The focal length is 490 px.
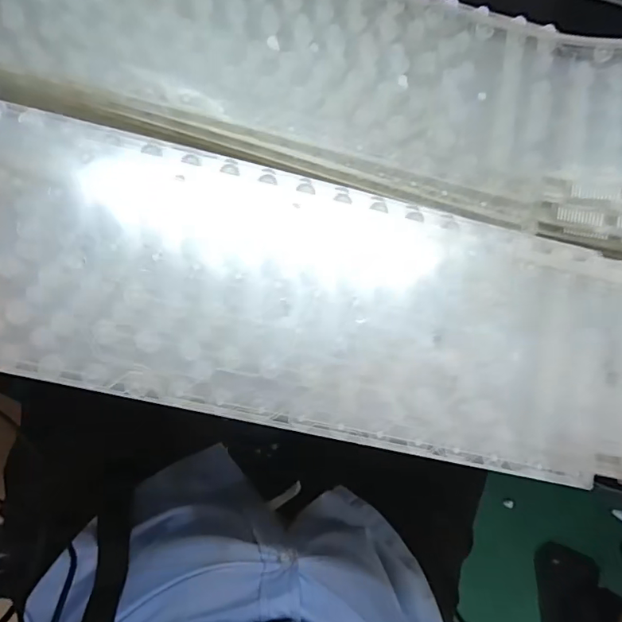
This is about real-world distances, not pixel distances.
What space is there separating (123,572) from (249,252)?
298mm

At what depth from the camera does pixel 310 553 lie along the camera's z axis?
37.2 cm

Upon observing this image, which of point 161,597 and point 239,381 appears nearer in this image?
point 239,381

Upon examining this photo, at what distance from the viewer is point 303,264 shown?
0.775 ft

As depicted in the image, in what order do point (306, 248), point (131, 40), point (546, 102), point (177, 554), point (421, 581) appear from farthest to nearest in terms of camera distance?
point (421, 581) > point (177, 554) > point (546, 102) > point (131, 40) > point (306, 248)

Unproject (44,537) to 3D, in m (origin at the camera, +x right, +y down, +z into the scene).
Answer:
(-0.268, 0.228, 0.457)

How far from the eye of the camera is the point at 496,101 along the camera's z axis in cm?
30.6

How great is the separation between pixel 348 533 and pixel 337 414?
0.801 ft

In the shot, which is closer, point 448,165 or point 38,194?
point 38,194

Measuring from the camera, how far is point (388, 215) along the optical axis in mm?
251

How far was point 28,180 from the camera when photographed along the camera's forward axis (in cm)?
22.0

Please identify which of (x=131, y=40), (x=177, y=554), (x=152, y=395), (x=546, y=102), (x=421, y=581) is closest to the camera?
(x=152, y=395)

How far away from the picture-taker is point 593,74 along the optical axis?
314 millimetres

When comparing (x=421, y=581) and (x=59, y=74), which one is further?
(x=421, y=581)

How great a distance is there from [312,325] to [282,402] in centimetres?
3.9

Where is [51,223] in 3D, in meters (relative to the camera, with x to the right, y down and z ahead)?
(-0.119, -0.038, 0.219)

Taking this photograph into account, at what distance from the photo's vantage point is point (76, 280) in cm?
21.7

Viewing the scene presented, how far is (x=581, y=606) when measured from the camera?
0.982 ft

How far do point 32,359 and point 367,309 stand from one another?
15.4 centimetres

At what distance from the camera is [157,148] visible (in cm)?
23.8

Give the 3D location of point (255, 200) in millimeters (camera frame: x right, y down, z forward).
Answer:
(-28, -52, 241)

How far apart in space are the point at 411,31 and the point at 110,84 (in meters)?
0.175

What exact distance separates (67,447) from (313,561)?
0.298 m
